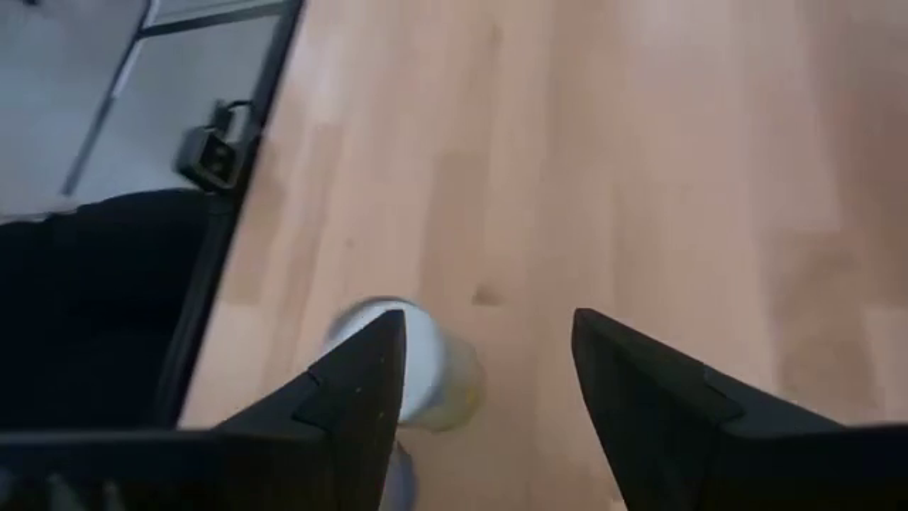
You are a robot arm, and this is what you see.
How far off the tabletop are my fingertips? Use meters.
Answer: 0.209m
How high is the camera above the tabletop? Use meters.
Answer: 0.315m
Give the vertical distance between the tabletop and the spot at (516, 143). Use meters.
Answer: 0.000m
